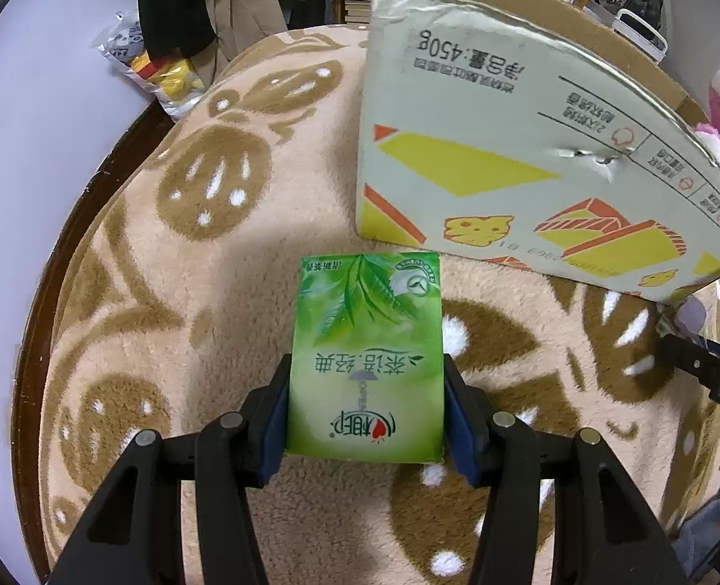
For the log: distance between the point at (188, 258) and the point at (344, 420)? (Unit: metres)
~0.130 m.

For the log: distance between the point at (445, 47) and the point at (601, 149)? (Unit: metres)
~0.053 m.

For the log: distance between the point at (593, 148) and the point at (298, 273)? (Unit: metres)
~0.134 m.

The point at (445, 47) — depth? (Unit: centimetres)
~4.8 cm.

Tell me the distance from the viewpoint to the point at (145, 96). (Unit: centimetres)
~66.0 cm.

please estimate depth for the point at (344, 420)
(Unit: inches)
~3.4 in.

